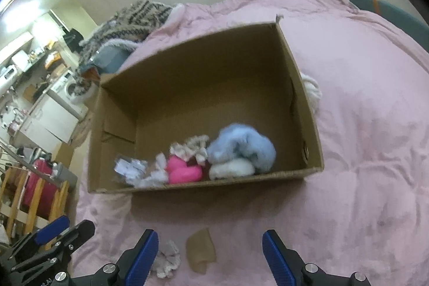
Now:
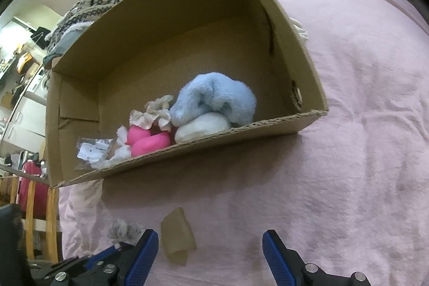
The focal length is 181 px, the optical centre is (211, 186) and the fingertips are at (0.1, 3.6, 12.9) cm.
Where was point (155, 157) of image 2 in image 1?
[190, 186]
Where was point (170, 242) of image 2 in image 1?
[193, 255]
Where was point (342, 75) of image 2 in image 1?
[345, 132]
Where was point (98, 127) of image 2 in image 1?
[133, 147]
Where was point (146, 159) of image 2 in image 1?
[183, 186]
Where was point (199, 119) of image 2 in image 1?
[232, 161]
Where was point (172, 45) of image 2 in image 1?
[212, 89]
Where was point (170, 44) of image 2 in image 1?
[210, 88]
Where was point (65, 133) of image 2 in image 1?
[106, 146]
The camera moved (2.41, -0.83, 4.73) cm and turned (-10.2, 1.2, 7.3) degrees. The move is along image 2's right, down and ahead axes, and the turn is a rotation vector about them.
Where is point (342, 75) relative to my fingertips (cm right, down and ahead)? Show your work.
In image 1: (345, 132)
Lens distortion: too large to triangulate
Depth ≈ 14.2 cm
Right of the camera ≈ 15.7 cm
Down from the camera ≈ -13.2 cm
From the fingertips = (right, down, depth) - fingertips = (15.7, -13.2, 14.2) - (0.1, 3.6, 12.9) = (15.6, -16.8, 1.3) cm
If I closed now, would that point be between the fingertips? no
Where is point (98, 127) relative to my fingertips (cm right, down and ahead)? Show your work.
In image 1: (133, 147)
Lens distortion: too large to triangulate
Depth ≈ 24.2 cm
Right of the camera ≈ -18.5 cm
Down from the camera ≈ -9.6 cm
From the fingertips = (right, down, depth) - fingertips = (-18.5, -9.6, 24.2) - (0.1, 3.6, 12.9) = (-18.6, -13.2, 11.3) cm
If I closed now, would that point be between the fingertips? no
